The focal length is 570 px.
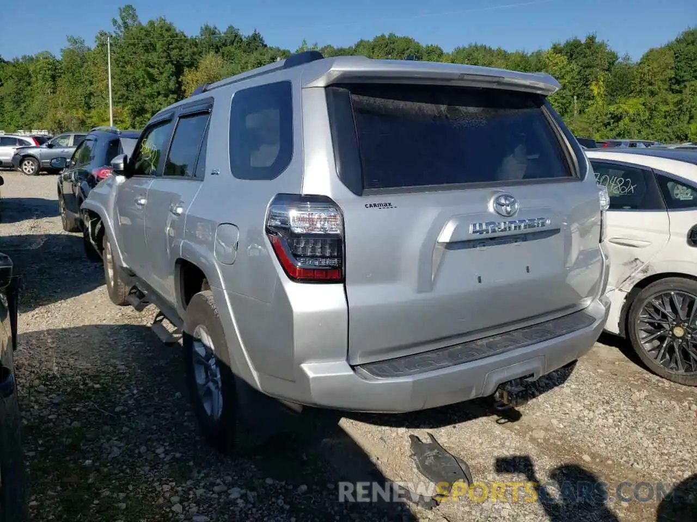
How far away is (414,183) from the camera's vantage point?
2.59 m

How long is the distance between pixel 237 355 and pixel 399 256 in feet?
3.11

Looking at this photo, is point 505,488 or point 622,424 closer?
point 505,488

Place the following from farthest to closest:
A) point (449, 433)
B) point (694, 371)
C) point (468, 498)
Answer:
point (694, 371) → point (449, 433) → point (468, 498)

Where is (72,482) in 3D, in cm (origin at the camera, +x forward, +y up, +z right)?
(304, -118, -148)

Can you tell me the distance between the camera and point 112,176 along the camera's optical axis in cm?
551

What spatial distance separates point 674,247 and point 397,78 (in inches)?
115

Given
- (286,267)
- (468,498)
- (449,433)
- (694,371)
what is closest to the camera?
(286,267)

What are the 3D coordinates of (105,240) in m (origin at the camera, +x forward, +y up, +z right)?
(5.92, 0.22, -2.53)

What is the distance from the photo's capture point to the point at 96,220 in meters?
6.48

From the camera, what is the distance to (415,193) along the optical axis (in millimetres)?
2525

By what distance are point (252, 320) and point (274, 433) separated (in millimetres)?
678

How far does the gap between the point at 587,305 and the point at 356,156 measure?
1658mm

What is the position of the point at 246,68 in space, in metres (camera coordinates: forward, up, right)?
(57.22, 19.36, -10.27)

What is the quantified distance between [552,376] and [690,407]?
0.92 m

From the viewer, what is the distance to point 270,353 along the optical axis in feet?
8.23

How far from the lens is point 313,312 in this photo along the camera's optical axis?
2334 mm

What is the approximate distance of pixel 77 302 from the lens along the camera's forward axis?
20.4ft

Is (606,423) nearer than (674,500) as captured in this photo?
No

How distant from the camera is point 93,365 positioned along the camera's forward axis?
4539mm

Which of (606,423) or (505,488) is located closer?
(505,488)

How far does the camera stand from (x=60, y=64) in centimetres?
7006

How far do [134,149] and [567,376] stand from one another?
4.08 metres
